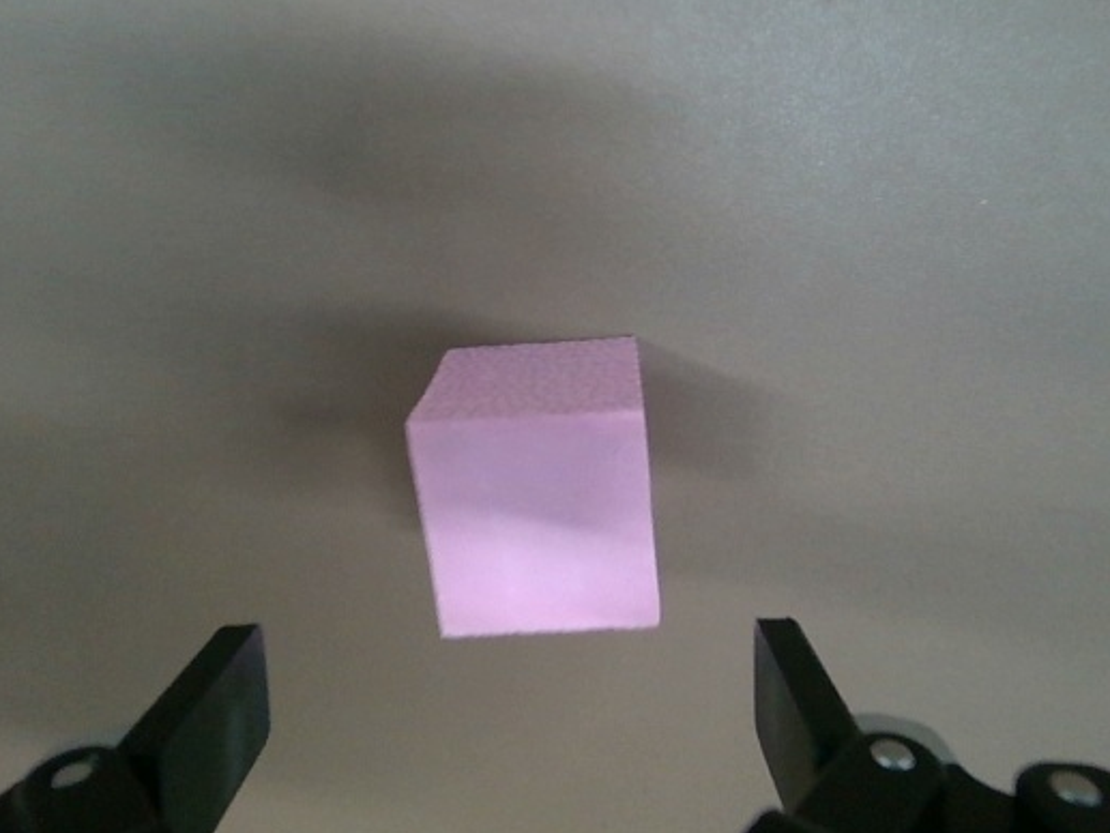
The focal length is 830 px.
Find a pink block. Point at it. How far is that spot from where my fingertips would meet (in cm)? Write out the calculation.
Where the fingertips would meet: at (513, 632), depth ~ 16.4 cm
Pink block: at (527, 432), depth ~ 20.7 cm
Forward = object depth - fingertip depth = 20.7 - 16.4 = 4.3 cm
Right of the fingertips ~ 0.1 cm
Down from the fingertips ~ -3.4 cm
Straight-line distance = sqrt(forward**2 + right**2 + down**2) = sqrt(4.3**2 + 0.1**2 + (-3.4)**2) = 5.5 cm
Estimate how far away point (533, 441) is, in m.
0.21
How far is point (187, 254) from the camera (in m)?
0.25
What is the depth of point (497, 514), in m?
0.21
